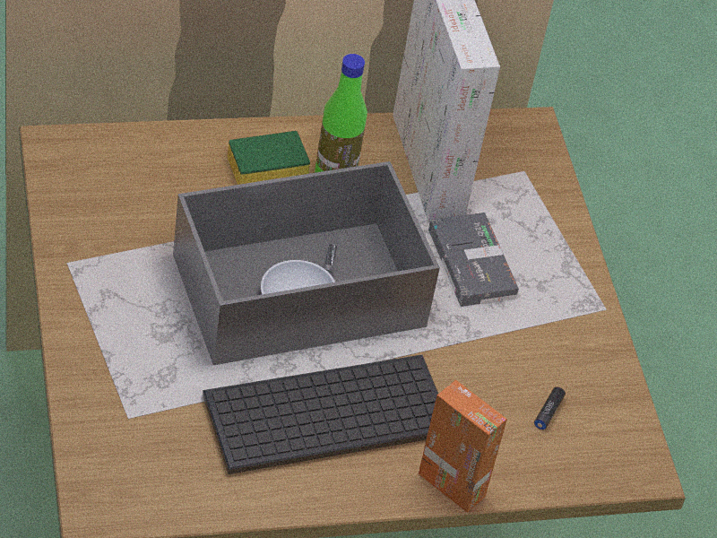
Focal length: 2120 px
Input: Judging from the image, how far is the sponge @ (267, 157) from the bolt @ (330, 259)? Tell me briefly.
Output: Roughly 0.6 ft.
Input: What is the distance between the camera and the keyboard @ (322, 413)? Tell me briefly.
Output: Looks like 8.9 ft.
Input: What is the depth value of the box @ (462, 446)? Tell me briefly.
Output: I'd say 8.5 ft.
